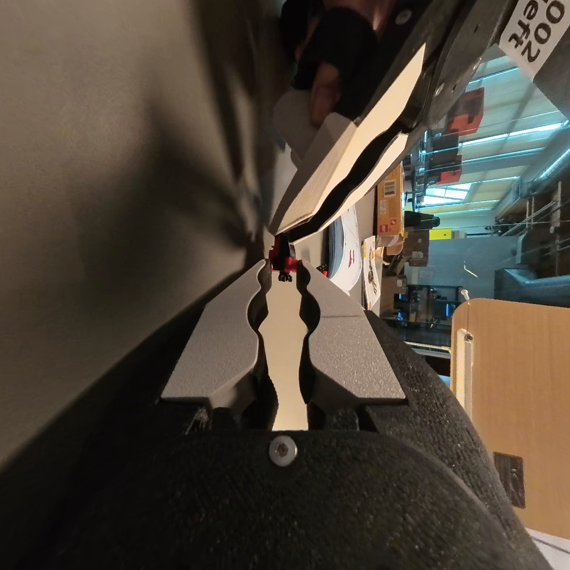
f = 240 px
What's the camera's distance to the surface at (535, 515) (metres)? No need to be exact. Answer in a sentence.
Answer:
The estimated depth of the surface at (535, 515) from the camera is 0.36 m.
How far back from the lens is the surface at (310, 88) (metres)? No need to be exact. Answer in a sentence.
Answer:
The estimated depth of the surface at (310, 88) from the camera is 0.13 m.
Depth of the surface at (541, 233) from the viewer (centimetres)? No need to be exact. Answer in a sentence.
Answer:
The camera sees the surface at (541, 233) at a depth of 455 cm.
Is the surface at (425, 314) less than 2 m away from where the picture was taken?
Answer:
No.
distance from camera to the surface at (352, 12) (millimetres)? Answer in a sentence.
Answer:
The distance from the camera to the surface at (352, 12) is 103 mm.
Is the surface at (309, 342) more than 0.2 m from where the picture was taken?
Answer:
No.
